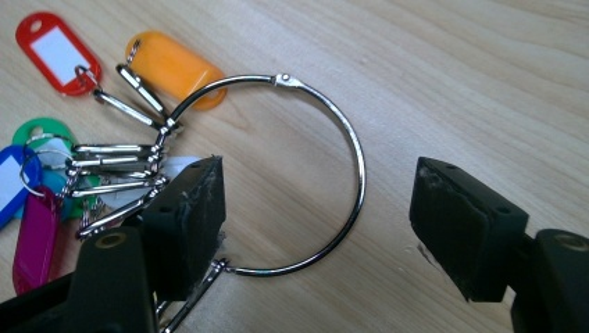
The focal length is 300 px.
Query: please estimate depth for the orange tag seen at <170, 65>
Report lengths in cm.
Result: 13.3 centimetres or so.
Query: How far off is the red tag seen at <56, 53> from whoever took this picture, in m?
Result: Somewhere near 0.134 metres.
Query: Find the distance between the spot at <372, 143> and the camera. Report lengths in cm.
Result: It's about 13.5 centimetres away.
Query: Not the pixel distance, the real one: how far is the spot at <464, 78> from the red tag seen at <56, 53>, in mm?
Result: It's about 187 millimetres.
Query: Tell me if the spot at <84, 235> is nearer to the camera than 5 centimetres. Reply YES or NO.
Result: NO
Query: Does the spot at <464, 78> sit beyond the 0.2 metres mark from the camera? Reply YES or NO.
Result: NO
